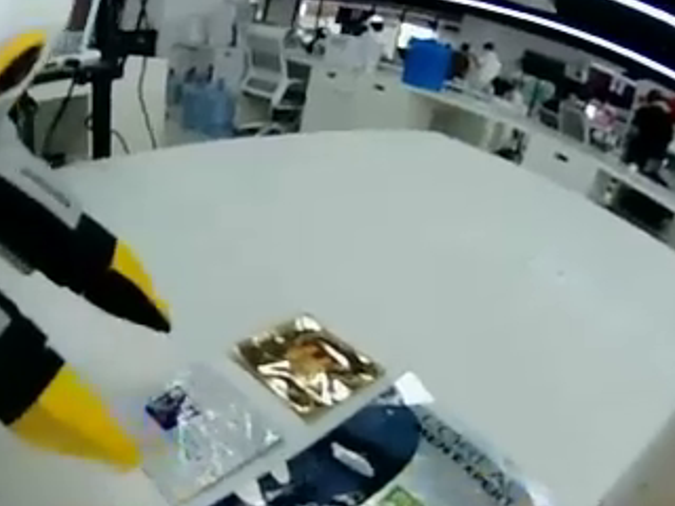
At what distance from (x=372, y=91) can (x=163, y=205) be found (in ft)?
8.244

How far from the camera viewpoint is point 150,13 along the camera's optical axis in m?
3.660

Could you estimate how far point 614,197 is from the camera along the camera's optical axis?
110.20 inches

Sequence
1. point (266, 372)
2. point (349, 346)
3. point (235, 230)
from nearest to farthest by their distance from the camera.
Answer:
1. point (266, 372)
2. point (349, 346)
3. point (235, 230)

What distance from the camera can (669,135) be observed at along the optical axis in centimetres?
293.5

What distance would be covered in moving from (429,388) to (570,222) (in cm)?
55.4

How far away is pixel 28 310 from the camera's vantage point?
22.8 cm

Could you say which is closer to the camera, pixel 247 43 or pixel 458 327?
pixel 458 327

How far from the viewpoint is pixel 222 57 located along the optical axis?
140.40 inches

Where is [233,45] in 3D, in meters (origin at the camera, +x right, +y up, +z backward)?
(-0.880, 1.875, -3.547)

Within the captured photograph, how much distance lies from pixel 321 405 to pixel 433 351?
0.308 feet

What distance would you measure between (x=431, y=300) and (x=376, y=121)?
2547 mm

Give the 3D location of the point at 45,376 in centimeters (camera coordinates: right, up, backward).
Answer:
(-9.0, -3.4, -11.0)

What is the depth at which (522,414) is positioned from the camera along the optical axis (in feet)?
0.776

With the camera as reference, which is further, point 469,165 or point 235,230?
point 469,165

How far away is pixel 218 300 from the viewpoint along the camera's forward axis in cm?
27.8

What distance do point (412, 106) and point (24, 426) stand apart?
9.047ft

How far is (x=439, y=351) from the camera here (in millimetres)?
276

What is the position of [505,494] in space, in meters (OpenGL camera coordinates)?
(0.083, -0.112, -0.178)

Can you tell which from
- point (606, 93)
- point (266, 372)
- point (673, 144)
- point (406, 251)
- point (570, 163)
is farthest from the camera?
point (606, 93)

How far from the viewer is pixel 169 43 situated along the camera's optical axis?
3.760 m

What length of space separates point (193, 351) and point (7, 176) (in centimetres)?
13.8

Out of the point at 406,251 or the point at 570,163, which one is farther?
the point at 570,163
